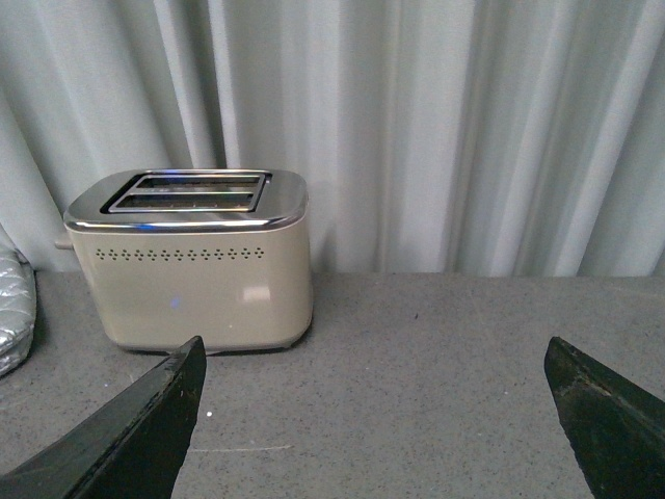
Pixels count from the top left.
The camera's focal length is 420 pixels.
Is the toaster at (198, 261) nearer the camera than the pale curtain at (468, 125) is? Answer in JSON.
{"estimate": true}
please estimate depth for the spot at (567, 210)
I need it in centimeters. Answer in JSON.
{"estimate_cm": 61.4}
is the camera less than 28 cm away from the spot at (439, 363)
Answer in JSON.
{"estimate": false}
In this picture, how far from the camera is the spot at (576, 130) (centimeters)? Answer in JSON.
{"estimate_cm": 56.9}
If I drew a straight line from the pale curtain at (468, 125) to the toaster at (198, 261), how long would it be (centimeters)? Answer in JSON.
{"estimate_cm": 39.0}
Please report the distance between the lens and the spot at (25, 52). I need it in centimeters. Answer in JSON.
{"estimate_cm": 52.4}
